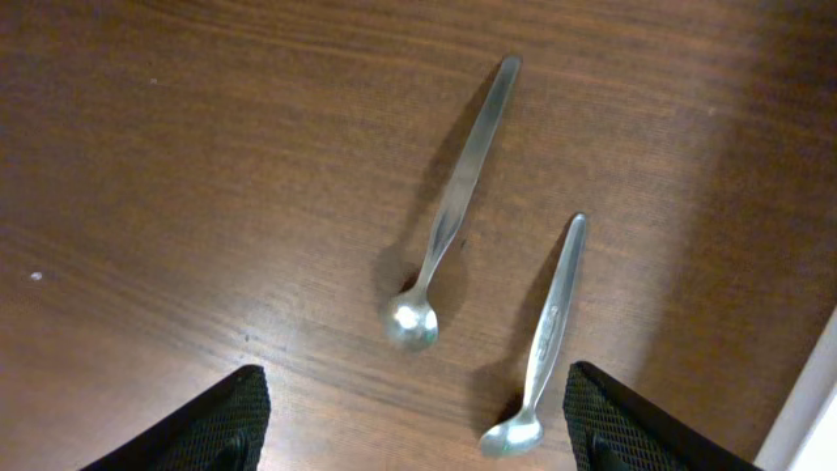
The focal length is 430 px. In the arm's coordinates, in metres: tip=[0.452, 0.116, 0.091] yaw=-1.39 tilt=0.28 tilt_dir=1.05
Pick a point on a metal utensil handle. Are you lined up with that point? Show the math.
Metal utensil handle: pixel (449, 220)
Spot straight below the gripper: (465, 253)
Gap right in the picture ≈ -0.007 m
Gap up in the picture ≈ 0.015 m
Picture right, in the arm's axes = (cos(yaw), sin(yaw)) = (cos(-1.39), sin(-1.39)) = (0.180, -0.984)
Picture up, in the arm's axes = (-sin(yaw), cos(yaw)) = (0.984, 0.180)
Move = gap right * picture right + gap up * picture up = -0.007 * (0.180, -0.984) + 0.015 * (0.984, 0.180) = (0.013, 0.010) m
New position = tip + move = (0.452, 0.116) + (0.013, 0.010) = (0.465, 0.126) m
Length of the move = sqrt(0.013^2 + 0.010^2) = 0.016 m
Lined up (within 0.02 m)? 0.016 < 0.02, so yes
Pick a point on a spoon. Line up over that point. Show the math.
Spoon: pixel (513, 437)
Spot straight below the gripper: (465, 253)
Gap right in the picture ≈ 0.028 m
Gap up in the picture ≈ -0.088 m
Picture right, in the arm's axes = (cos(yaw), sin(yaw)) = (cos(-1.39), sin(-1.39)) = (0.180, -0.984)
Picture up, in the arm's axes = (-sin(yaw), cos(yaw)) = (0.984, 0.180)
Move = gap right * picture right + gap up * picture up = 0.028 * (0.180, -0.984) + (-0.088) * (0.984, 0.180) = (-0.082, -0.043) m
New position = tip + move = (0.452, 0.116) + (-0.082, -0.043) = (0.370, 0.073) m
Length of the move = sqrt((-0.082)^2 + (-0.043)^2) = 0.093 m
Lined up already (within 0.02 m)? 0.093 >= 0.02, so no
